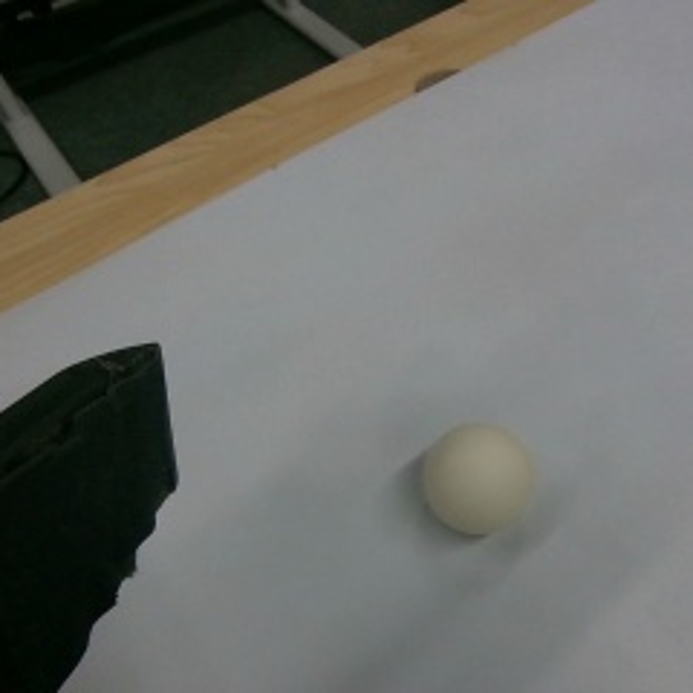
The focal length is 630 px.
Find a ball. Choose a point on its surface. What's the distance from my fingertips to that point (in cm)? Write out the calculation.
Where the fingertips would meet: at (475, 388), depth ≈ 11.4 cm
Ball: at (474, 480), depth ≈ 21.4 cm
Forward = object depth − fingertip depth = 21.4 − 11.4 = 10.0 cm
Right of the fingertips ≈ 0.9 cm
Down from the fingertips ≈ 3.8 cm
Straight-line distance = √(forward² + right² + down²) = √(10.0² + 0.9² + 3.8²) = 10.7 cm
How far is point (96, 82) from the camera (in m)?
1.583
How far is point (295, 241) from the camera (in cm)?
33.3
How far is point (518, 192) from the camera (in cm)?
34.9
